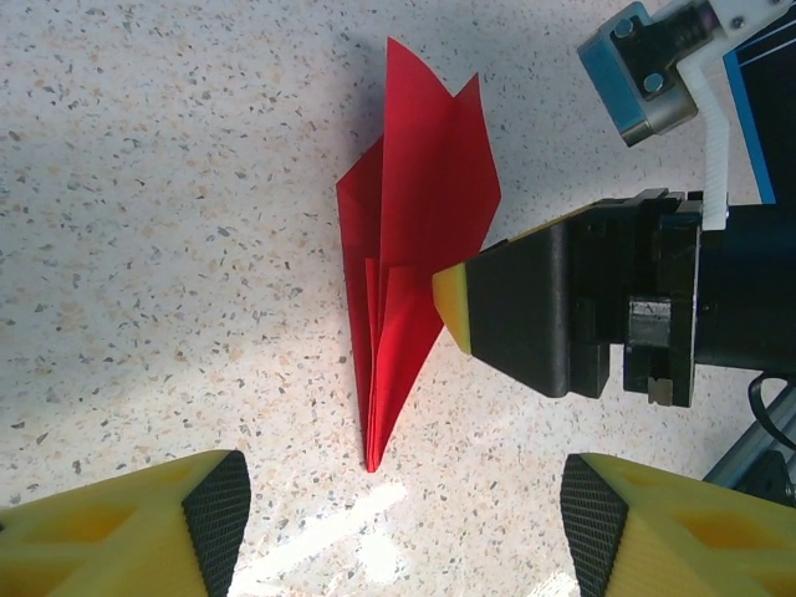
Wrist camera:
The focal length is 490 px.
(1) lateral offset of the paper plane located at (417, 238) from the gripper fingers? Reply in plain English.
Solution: It comes to 5 mm to the right.
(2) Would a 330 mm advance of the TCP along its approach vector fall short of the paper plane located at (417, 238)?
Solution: No
